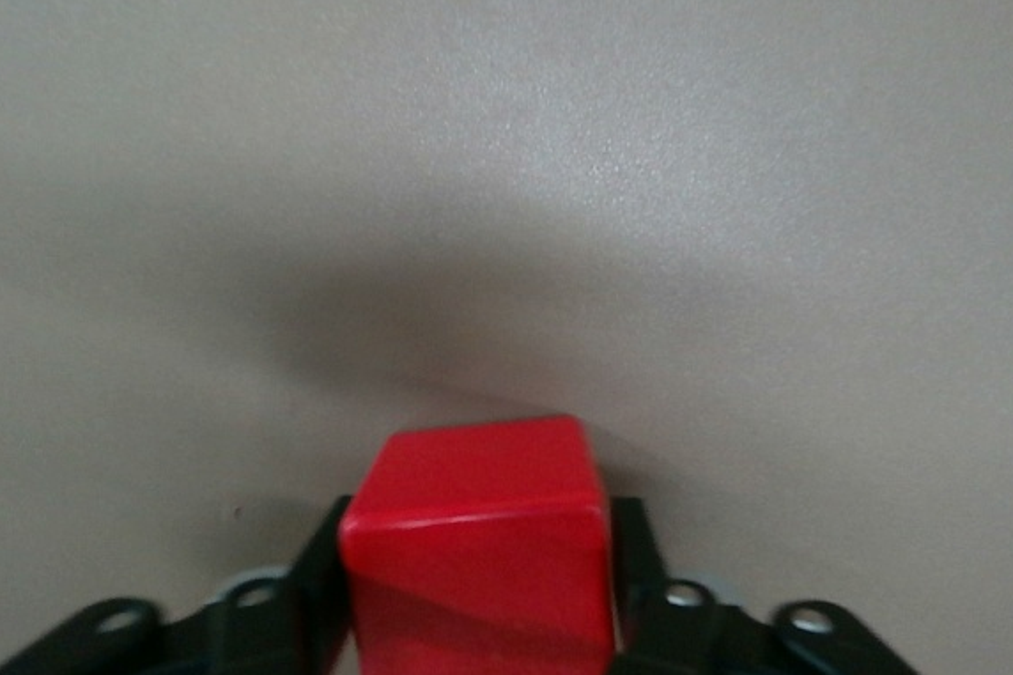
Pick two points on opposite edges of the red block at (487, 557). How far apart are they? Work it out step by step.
Actual size ≈ 4.8 cm
Edge pixels: (345, 563), (608, 552)
Size in the image = √((608 - 345)² + (563 - 552)²) = 263 px
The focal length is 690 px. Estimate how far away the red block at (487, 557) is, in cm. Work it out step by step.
Distance = focal length × actual size / size in the image = 690 × 4.8 / 263 = 12.6 cm
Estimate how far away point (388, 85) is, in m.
0.150
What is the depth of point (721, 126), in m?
0.154
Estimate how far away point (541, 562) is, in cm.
12.5
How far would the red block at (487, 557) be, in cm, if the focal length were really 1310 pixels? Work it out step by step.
Distance = focal length × actual size / size in the image = 1310 × 4.8 / 263 = 23.9 cm
